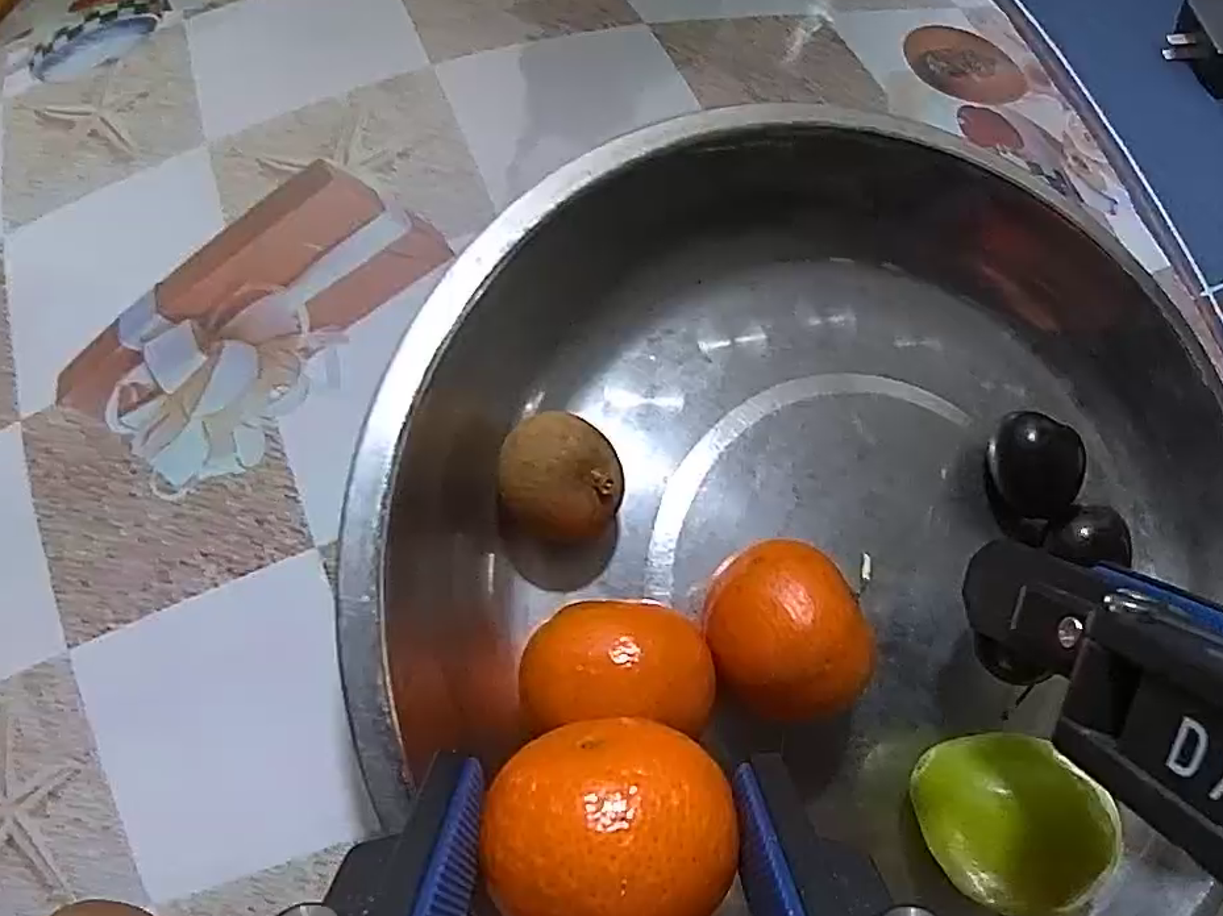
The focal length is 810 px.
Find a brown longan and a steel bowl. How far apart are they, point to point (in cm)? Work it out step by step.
Brown longan: pixel (560, 477), depth ≈ 15.2 cm
Steel bowl: pixel (402, 424), depth ≈ 14.1 cm
Difference in the image plane ≈ 2.9 cm
Depth difference = 15.2 - 14.1 = 1.1 cm
Straight-line distance = sqrt(difference in the image plane^2 + depth difference^2) = sqrt(2.9^2 + 1.1^2) = 3.1 cm
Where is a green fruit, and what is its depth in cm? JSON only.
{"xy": [1014, 825], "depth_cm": 14.2}
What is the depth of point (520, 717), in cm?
15.9
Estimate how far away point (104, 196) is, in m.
0.17
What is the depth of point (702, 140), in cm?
16.1
